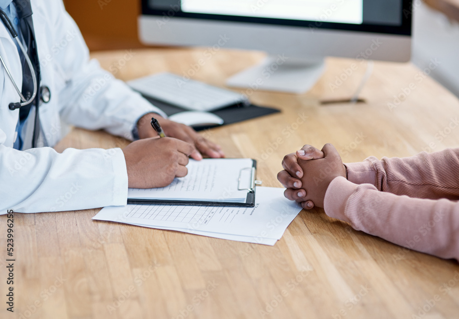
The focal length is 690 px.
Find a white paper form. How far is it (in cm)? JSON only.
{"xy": [215, 218], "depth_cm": 96.9}
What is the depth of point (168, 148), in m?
1.076
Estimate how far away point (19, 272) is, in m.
0.877
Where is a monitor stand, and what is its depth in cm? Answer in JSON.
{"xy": [279, 75], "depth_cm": 158.2}
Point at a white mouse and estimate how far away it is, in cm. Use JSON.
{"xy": [197, 118], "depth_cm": 128.6}
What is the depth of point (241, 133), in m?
1.276
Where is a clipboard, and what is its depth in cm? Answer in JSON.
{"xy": [242, 185], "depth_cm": 104.5}
